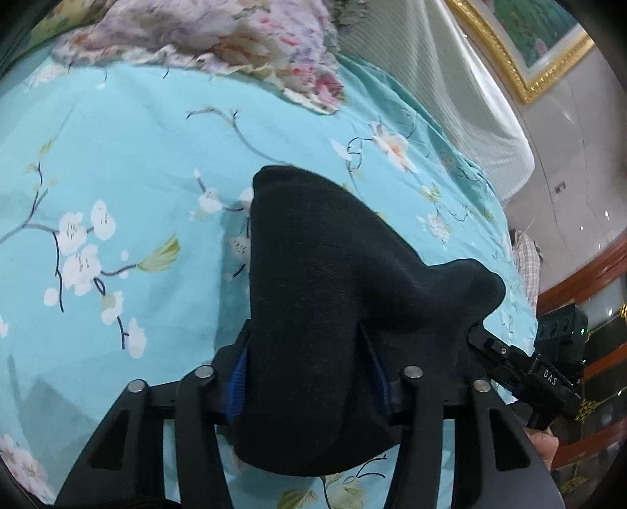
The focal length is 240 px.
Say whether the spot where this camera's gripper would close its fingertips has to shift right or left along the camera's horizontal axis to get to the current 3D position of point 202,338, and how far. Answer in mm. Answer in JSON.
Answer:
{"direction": "left", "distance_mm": 55}

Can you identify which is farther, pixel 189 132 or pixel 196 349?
pixel 189 132

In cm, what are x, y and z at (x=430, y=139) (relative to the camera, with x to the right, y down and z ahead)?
(28.3, -28.6, 45.9)

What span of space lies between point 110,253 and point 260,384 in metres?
0.105

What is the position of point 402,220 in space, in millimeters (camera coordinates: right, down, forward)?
(119, -53, 288)

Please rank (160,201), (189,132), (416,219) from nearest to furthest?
(160,201), (189,132), (416,219)

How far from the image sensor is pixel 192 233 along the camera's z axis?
13.4cm

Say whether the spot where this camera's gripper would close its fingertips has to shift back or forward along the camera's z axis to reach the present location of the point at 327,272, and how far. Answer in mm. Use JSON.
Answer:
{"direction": "back", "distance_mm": 26}

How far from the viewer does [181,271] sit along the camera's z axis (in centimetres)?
12.1

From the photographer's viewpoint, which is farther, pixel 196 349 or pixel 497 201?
pixel 497 201

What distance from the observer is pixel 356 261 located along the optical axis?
111 mm

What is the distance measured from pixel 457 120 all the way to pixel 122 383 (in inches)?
29.65

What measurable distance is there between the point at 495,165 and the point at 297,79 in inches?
28.50

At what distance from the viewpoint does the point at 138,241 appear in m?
0.112

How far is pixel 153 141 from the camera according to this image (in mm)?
142

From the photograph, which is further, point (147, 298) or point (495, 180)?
point (495, 180)

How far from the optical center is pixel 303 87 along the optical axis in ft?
0.945

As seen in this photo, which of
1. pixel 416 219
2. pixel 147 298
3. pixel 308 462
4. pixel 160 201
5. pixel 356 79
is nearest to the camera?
pixel 308 462

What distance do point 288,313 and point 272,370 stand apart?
0.081ft

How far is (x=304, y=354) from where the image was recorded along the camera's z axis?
0.300ft

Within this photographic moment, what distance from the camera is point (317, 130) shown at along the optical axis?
26.9 cm

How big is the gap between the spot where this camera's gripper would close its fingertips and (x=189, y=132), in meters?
0.179

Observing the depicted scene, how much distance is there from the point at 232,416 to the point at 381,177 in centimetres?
32.1

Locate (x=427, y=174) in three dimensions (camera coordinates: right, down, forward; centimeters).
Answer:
(23.3, -17.2, 41.0)

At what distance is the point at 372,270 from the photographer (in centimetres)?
11.2

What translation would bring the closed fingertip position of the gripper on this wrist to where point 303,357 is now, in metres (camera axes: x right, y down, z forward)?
(-0.002, 0.003, -0.039)

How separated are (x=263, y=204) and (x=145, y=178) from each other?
0.090 meters
